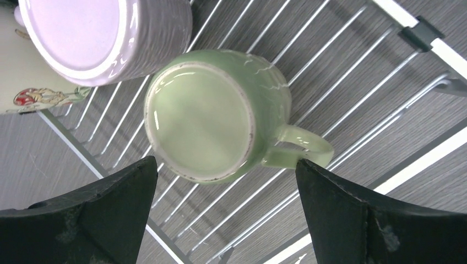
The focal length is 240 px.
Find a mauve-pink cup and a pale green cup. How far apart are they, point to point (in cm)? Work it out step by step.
Mauve-pink cup: pixel (104, 38), depth ≈ 15.0 cm
Pale green cup: pixel (215, 121), depth ≈ 13.3 cm
Gap across the image ≈ 8.9 cm
Depth gap = 15.0 - 13.3 = 1.7 cm
Distance = √(gap across the image² + depth gap²) = √(8.9² + 1.7²) = 9.1 cm
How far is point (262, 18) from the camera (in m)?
0.232
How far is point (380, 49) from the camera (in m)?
0.204
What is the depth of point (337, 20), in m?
0.210
